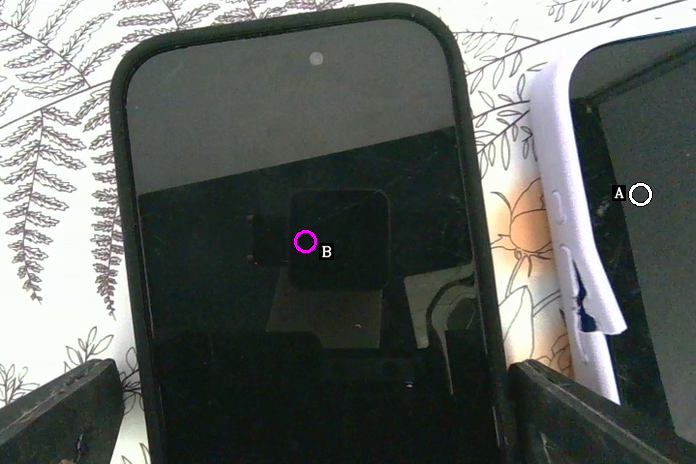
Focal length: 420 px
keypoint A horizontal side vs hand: right
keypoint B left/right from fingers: 0.2 cm to the left
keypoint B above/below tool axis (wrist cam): 3.2 cm up
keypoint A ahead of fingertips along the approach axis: 1.1 cm
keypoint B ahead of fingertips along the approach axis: 0.8 cm
